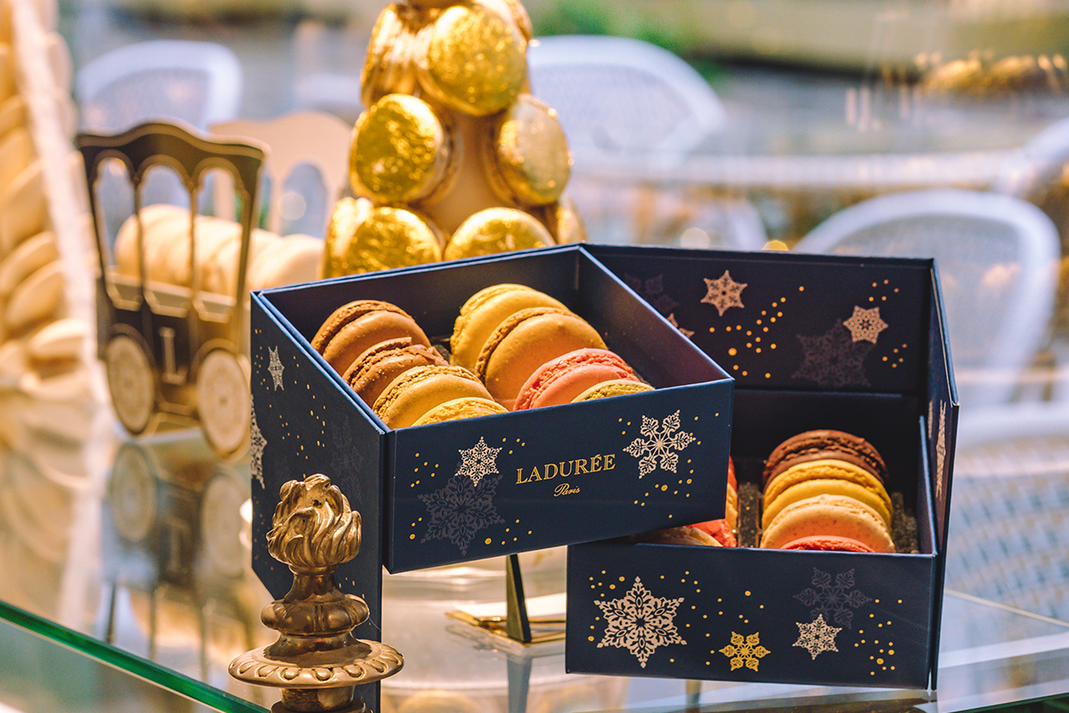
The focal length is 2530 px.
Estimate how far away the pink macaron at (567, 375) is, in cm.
87.8
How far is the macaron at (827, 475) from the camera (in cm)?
92.1
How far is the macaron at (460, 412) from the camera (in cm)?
84.1
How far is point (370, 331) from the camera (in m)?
0.897
